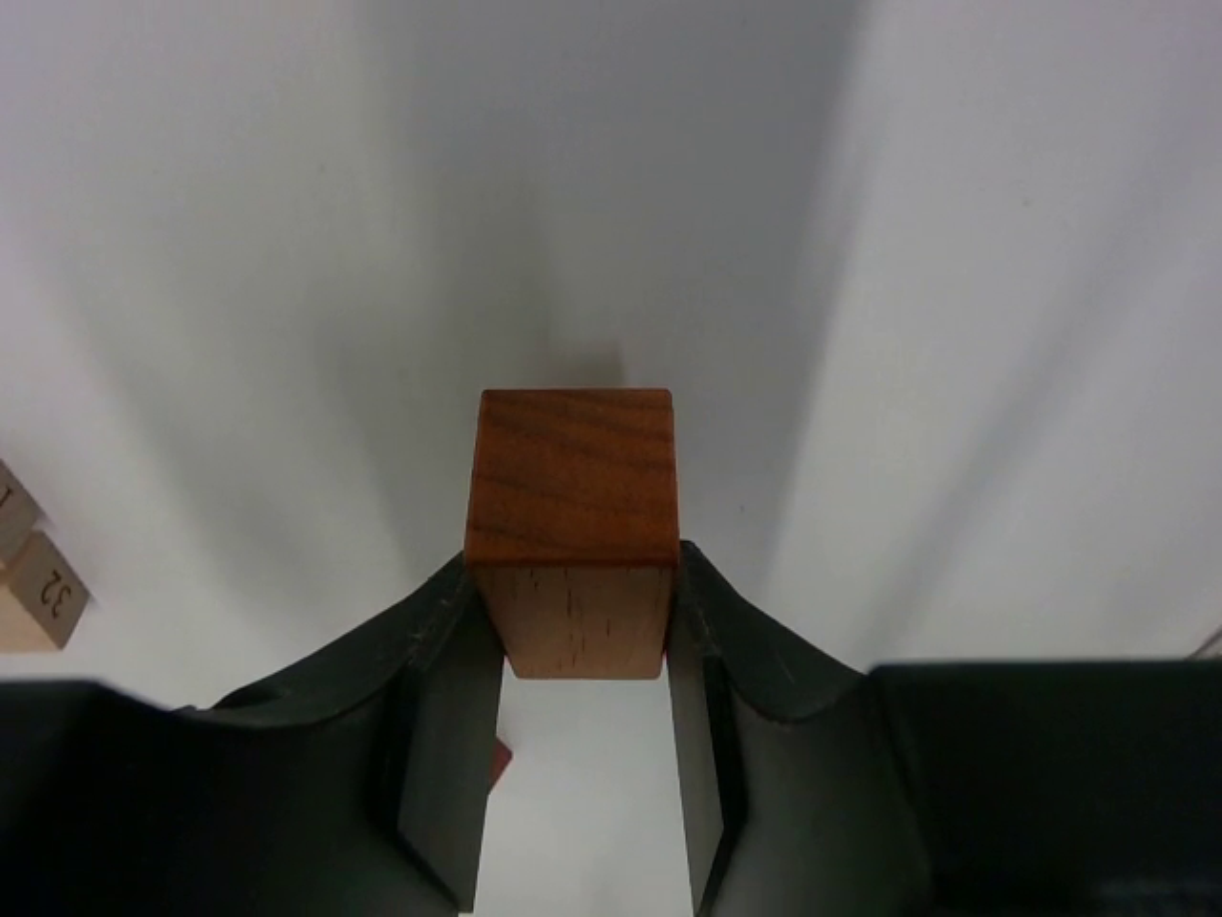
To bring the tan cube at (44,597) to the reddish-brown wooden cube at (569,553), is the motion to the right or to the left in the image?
right
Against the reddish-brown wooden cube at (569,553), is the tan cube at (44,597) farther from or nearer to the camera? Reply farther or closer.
farther
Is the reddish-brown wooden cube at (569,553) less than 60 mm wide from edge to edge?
yes
